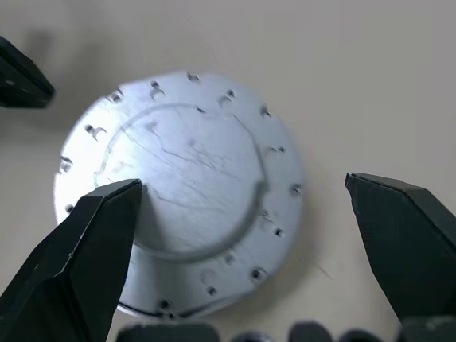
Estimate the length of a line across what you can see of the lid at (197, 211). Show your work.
Physical span ≈ 8.5 cm
Endpoints: (113, 92), (254, 291)
Span in pixels = √((254 - 113)² + (291 - 92)²) = 244 px
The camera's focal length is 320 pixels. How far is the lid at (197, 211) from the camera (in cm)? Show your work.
Distance = focal length · physical span / span in pixels = 320 · 8.5 / 244 = 11.1 cm
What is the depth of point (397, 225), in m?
0.076
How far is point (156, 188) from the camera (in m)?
0.104
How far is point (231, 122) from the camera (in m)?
0.109
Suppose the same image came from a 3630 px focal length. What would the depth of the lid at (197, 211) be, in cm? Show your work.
Distance = focal length · physical span / span in pixels = 3630 · 8.5 / 244 = 126.5 cm
